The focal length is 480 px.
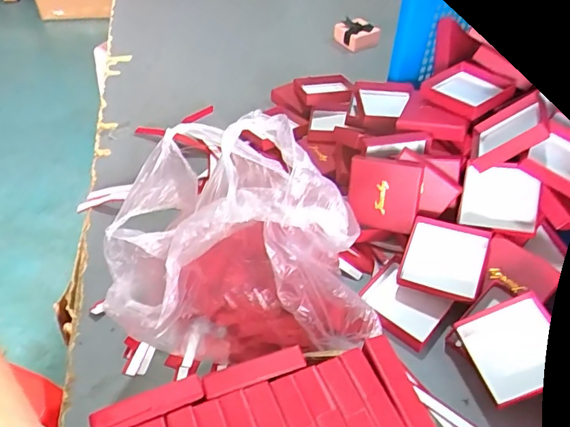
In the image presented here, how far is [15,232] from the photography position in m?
1.72

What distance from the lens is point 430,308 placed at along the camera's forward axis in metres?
0.59

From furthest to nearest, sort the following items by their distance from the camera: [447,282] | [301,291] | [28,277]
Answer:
[28,277] → [447,282] → [301,291]

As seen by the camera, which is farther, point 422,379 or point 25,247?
point 25,247

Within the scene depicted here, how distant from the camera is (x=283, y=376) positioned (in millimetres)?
416

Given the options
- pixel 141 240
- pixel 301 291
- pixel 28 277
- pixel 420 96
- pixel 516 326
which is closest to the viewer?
pixel 141 240

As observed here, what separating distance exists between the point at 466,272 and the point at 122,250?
400 mm

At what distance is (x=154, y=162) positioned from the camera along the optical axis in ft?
1.25

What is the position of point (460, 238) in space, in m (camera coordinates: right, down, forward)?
(0.222, 0.031, 0.611)

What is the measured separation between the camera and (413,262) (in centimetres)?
61.2

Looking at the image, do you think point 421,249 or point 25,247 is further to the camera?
point 25,247

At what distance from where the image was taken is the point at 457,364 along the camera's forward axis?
545 mm

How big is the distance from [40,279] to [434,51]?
1.36 metres

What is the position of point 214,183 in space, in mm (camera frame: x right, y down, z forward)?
(-59, -25, 403)

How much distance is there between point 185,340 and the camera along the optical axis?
528 millimetres

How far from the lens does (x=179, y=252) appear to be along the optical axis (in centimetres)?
40.8

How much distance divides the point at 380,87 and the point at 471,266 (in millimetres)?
352

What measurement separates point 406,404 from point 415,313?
19.4 centimetres

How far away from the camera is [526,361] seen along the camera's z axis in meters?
0.50

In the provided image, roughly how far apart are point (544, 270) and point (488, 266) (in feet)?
0.20

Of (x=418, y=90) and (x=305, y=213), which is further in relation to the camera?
(x=418, y=90)

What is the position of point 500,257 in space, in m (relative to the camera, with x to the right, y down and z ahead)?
(0.263, 0.054, 0.592)

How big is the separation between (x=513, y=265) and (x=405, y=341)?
0.17 m
